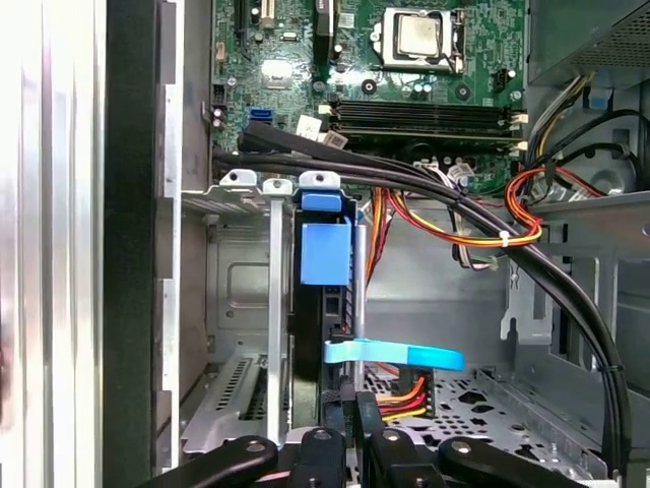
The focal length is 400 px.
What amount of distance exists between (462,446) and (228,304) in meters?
0.24

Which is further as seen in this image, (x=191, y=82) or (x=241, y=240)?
(x=241, y=240)

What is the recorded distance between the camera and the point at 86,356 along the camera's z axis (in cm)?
32.2

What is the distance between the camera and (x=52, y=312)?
12.61 inches

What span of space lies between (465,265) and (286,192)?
0.17m

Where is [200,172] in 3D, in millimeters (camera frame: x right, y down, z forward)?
(-87, -54, 281)

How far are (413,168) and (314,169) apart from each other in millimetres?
66

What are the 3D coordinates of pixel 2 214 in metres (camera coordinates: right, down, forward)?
(-0.256, -0.028, 0.315)

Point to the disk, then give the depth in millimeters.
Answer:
(323, 306), 176 millimeters

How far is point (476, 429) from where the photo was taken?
24.0 cm

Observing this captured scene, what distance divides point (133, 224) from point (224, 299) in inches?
7.00

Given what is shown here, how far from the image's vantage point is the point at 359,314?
183 millimetres

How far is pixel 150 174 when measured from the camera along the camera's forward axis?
150 millimetres

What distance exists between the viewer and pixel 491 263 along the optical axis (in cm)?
29.8

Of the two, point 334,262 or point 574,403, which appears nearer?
point 334,262

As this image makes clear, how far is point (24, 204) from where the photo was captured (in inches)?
12.43

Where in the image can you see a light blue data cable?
(391, 354)

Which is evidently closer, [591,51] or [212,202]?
[212,202]

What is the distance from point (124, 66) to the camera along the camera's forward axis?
5.85 inches

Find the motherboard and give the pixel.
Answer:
(335, 61)
